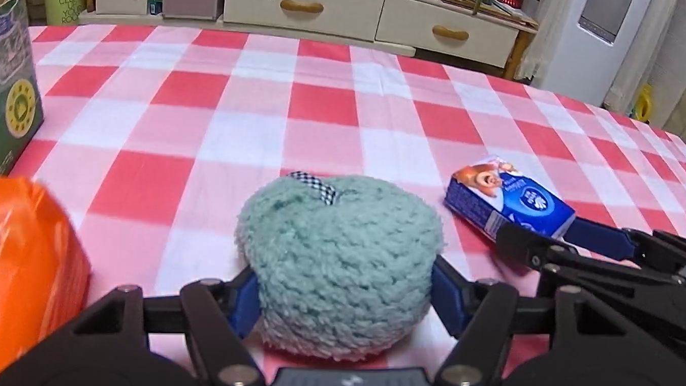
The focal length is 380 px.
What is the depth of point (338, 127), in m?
0.270
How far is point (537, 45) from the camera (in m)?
1.247
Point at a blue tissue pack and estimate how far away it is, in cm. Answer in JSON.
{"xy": [490, 191], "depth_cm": 20.6}
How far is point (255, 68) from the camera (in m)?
0.311
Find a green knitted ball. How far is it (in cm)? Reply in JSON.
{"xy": [343, 272], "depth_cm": 11.5}
